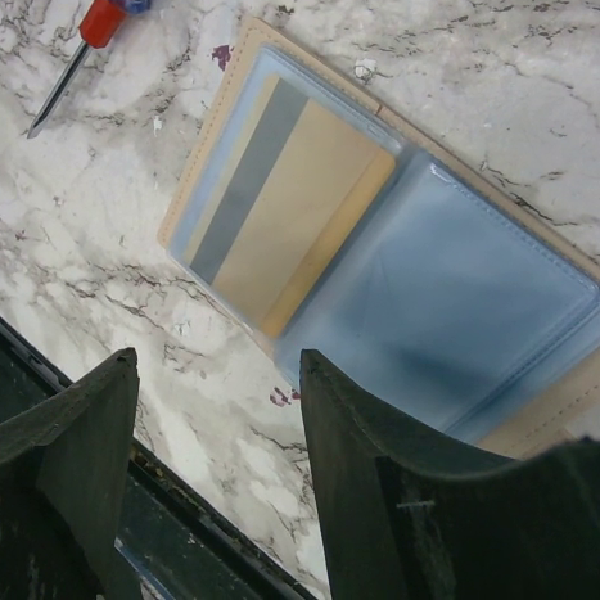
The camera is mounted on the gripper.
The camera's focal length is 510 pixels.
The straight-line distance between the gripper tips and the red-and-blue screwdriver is 0.156 metres.
